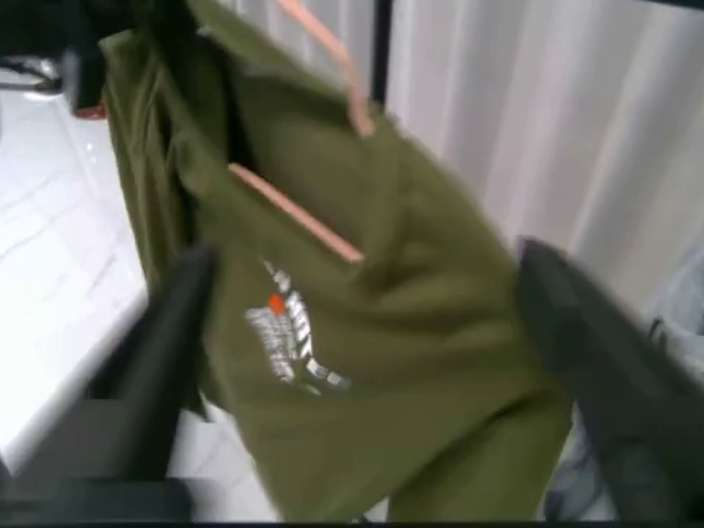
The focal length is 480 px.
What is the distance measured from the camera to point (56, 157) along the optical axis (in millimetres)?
2305

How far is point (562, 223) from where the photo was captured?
4.068 feet

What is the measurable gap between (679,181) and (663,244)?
15.4 centimetres

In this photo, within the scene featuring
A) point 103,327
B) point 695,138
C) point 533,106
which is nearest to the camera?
point 695,138

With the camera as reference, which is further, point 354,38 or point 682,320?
point 354,38

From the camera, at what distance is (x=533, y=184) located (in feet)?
4.101

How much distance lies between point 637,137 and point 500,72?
351mm

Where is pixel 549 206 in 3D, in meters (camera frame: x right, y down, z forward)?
(0.510, -0.150, 1.247)

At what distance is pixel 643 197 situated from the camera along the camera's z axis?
1.061 meters

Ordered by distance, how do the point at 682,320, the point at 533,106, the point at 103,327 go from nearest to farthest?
the point at 682,320, the point at 533,106, the point at 103,327

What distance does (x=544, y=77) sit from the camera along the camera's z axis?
43.13 inches

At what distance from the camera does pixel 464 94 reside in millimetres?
1212

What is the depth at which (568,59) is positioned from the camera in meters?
1.038

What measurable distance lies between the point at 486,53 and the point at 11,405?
156.5 cm

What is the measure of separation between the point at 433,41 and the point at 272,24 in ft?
2.083

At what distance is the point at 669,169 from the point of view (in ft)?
3.266

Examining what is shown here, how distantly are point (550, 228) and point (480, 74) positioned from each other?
43.6cm

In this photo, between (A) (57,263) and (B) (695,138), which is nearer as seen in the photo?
(B) (695,138)

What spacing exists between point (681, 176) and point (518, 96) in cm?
39.6

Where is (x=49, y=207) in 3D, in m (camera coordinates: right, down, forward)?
(-1.311, -0.245, 1.989)

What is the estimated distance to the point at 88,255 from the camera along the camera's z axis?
68.98 inches

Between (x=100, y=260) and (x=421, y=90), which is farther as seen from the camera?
(x=100, y=260)

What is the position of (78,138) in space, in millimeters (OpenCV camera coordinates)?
(-1456, -669, 2452)
